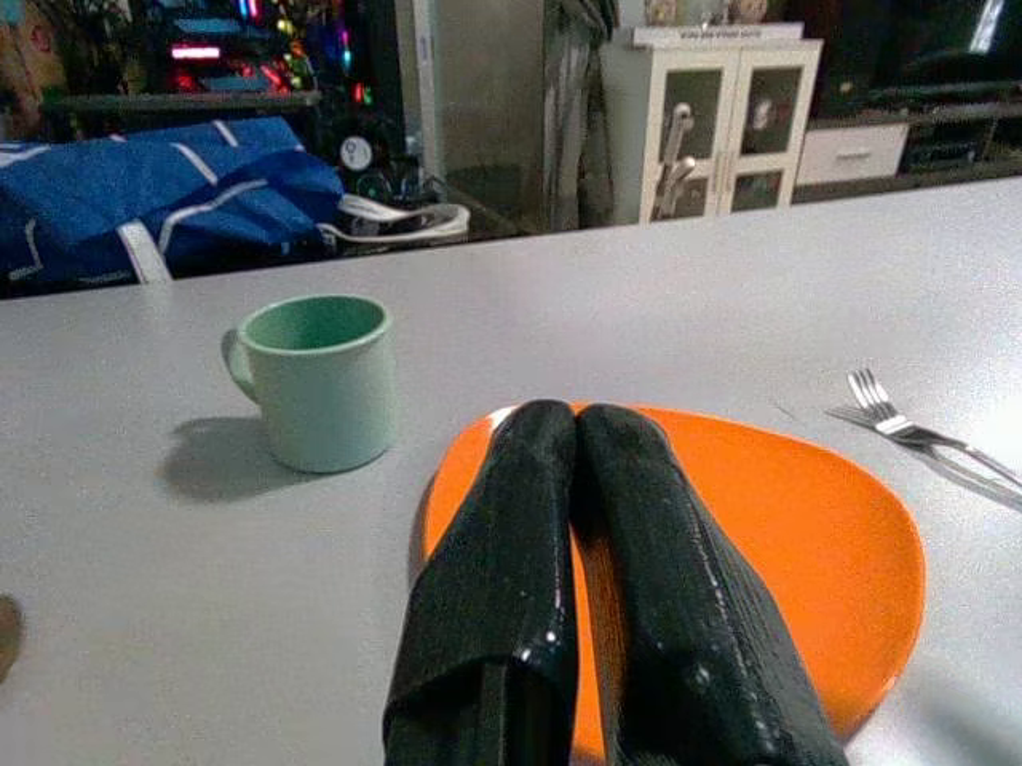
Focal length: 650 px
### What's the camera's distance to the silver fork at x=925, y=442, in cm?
About 39.8 cm.

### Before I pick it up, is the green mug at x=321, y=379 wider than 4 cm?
yep

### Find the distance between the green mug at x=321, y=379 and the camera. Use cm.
Roughly 34.9 cm from the viewpoint.

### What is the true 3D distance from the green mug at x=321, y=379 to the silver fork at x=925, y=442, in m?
Best guess: 0.363 m.

